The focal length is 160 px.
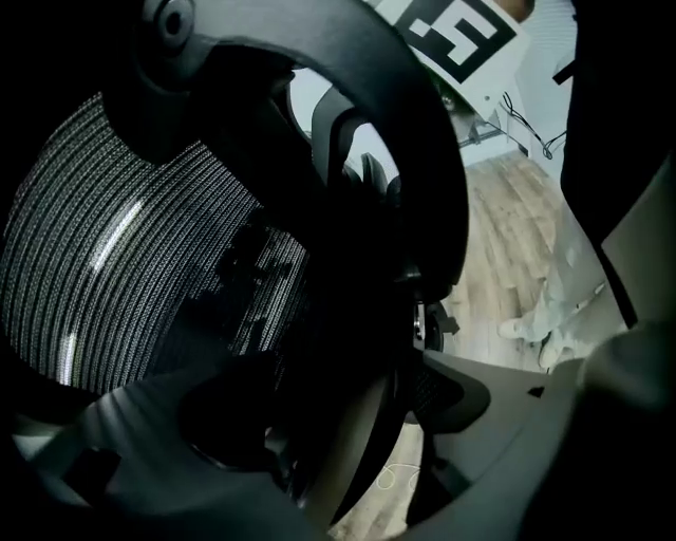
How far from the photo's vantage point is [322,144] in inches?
4.14

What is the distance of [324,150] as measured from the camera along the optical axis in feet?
0.357
